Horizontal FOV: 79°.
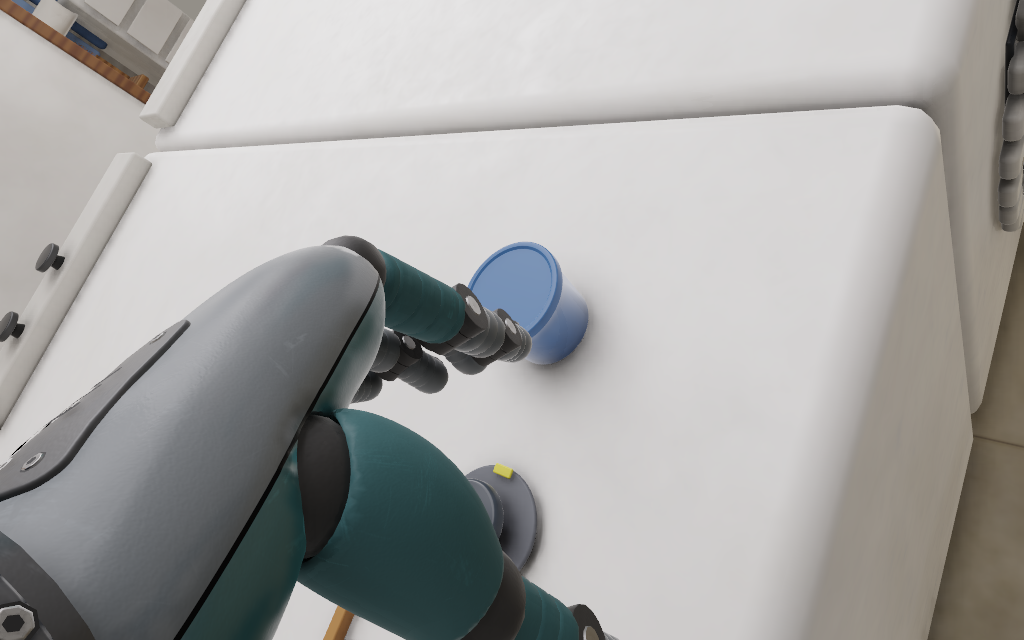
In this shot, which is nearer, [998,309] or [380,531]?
[380,531]

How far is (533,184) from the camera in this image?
695 mm

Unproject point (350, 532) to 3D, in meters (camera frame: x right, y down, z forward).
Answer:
(-0.024, 0.032, 0.093)

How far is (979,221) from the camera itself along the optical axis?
73.2 cm

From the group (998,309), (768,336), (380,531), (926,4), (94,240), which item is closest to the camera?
(380,531)

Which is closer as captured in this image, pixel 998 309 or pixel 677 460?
pixel 677 460

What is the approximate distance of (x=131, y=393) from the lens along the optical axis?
88mm

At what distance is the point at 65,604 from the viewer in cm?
6.1

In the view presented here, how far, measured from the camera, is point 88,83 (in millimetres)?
2966

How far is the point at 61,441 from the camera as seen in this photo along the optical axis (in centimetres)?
8.1

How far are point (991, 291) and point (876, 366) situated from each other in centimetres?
70.9

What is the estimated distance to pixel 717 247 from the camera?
0.531m

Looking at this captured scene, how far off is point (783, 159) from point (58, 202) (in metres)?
3.406

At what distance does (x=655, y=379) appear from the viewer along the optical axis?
51.4 centimetres

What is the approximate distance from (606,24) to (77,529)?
77.8cm

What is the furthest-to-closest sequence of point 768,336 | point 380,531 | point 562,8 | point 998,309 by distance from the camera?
1. point 998,309
2. point 562,8
3. point 768,336
4. point 380,531

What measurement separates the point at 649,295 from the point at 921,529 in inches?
20.42

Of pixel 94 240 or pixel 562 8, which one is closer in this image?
pixel 562 8

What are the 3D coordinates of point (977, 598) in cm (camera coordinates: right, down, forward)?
(79.2, 47.4, 106.8)

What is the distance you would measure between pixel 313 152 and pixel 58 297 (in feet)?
2.619

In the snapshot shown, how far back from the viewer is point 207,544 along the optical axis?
0.240 ft

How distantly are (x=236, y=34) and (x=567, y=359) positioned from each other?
1.408 m

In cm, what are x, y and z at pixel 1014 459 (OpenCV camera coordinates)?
(89.2, 24.8, 111.5)
